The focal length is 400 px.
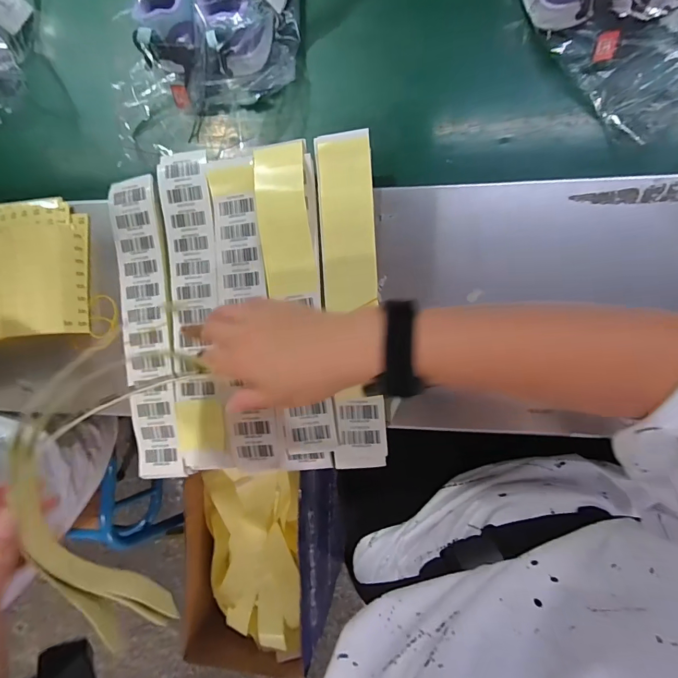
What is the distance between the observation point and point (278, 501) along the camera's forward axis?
816 millimetres

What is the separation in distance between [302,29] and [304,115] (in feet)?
0.301

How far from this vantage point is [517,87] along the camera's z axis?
410 millimetres

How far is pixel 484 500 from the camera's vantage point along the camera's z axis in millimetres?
380

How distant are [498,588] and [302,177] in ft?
1.266

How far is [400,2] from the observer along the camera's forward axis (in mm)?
426

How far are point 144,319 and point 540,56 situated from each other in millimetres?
486

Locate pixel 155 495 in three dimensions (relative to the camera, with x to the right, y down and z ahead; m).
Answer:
(-0.358, 0.305, 0.785)

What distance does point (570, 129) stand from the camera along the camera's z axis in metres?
0.401

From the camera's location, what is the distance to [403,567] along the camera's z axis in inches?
15.54

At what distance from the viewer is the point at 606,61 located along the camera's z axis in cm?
38.9

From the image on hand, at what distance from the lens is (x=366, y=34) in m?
0.434

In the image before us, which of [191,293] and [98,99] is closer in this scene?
[191,293]

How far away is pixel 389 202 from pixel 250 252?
0.150 metres

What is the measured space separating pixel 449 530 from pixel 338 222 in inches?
12.56

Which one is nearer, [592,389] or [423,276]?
[592,389]

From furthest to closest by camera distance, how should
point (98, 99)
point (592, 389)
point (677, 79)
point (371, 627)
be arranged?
1. point (98, 99)
2. point (677, 79)
3. point (371, 627)
4. point (592, 389)

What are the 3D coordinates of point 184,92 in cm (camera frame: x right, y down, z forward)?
(-17.0, -27.1, 44.3)

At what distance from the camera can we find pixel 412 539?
0.407m

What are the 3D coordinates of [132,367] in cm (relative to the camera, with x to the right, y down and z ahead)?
(-22.0, 3.1, 42.9)

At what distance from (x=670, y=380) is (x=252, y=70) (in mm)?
468

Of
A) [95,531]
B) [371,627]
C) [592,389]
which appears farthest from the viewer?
[95,531]

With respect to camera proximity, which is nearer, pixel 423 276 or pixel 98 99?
pixel 423 276
